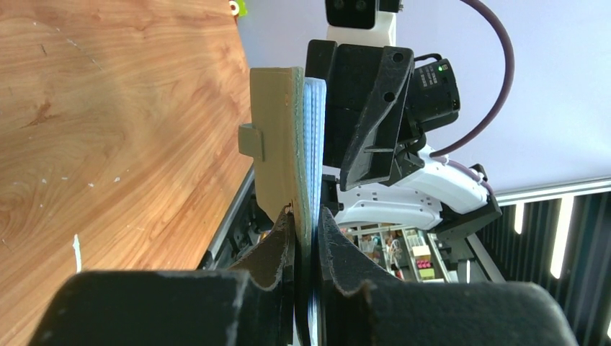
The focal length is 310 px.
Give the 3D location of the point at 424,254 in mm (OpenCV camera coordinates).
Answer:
(1783, 1236, 4878)

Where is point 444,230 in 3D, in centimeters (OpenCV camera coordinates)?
(23.1, 9.4, 53.9)

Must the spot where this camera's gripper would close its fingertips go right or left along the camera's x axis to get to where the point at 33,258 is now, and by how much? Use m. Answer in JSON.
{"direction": "left", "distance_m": 0.165}

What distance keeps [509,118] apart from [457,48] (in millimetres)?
216

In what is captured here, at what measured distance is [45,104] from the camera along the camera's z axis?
0.206 metres

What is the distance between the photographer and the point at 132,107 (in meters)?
0.291

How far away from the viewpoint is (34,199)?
0.190 m

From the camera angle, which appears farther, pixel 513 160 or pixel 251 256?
pixel 513 160

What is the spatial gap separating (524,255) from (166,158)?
15.363 feet

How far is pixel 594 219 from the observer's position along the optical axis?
2721 millimetres

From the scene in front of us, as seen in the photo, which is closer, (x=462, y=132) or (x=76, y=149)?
(x=76, y=149)

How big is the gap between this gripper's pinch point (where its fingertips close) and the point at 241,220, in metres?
0.355

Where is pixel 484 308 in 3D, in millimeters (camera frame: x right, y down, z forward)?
(18, 14, 32)

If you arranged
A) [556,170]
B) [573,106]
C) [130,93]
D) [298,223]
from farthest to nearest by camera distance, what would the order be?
[556,170]
[573,106]
[130,93]
[298,223]

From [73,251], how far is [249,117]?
45.2 cm

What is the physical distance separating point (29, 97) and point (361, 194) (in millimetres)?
405

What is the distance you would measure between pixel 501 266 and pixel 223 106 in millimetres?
5144

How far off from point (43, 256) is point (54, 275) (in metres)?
0.015

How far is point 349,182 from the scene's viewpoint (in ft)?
0.649

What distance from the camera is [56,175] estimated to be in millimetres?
207

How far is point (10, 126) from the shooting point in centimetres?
18.4

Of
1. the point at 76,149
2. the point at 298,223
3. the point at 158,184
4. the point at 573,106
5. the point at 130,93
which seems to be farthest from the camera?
the point at 573,106

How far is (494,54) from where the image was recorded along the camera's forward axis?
2.166 ft

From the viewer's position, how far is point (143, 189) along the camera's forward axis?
11.32 inches

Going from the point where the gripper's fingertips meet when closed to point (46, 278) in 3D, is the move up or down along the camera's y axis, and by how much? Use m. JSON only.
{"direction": "down", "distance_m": 0.046}

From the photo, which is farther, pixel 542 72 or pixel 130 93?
pixel 542 72

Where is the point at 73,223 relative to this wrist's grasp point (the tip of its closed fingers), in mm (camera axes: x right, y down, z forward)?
(-163, 15, 64)
